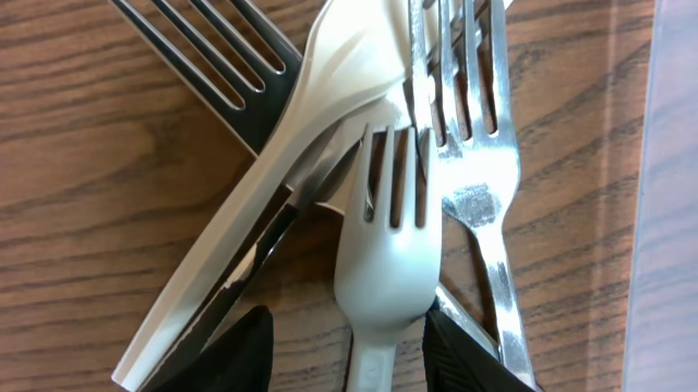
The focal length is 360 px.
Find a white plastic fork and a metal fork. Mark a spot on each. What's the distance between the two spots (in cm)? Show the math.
White plastic fork: pixel (388, 256), depth: about 8.4 cm
Metal fork: pixel (481, 157), depth: about 8.9 cm
Gap in the image plane: about 3.4 cm
Depth gap = 8.9 - 8.4 = 0.5 cm
Distance = sqrt(gap in the image plane^2 + depth gap^2) = sqrt(3.4^2 + 0.5^2) = 3.4 cm
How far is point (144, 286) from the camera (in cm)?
10.5
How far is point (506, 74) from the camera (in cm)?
8.7
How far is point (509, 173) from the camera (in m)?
0.090
